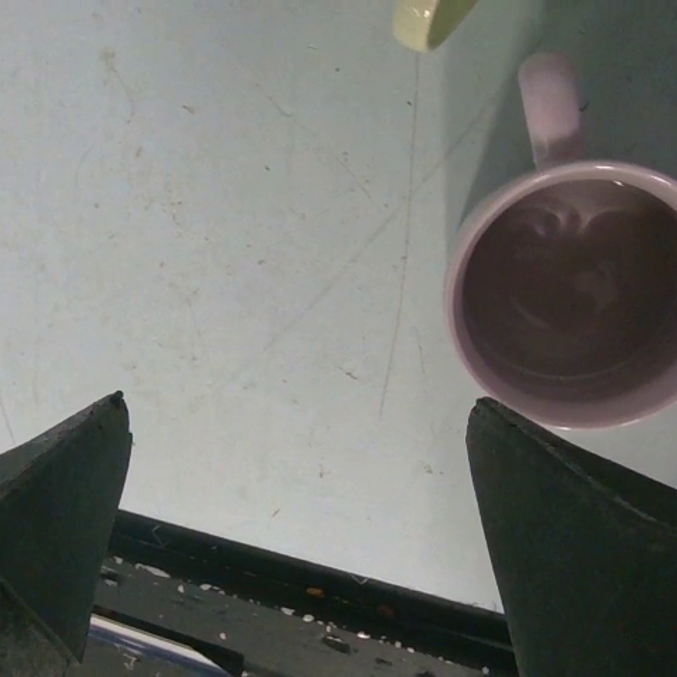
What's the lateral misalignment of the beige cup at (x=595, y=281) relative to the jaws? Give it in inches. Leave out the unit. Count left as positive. -5.2
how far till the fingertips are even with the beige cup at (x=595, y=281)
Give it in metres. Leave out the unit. 0.110
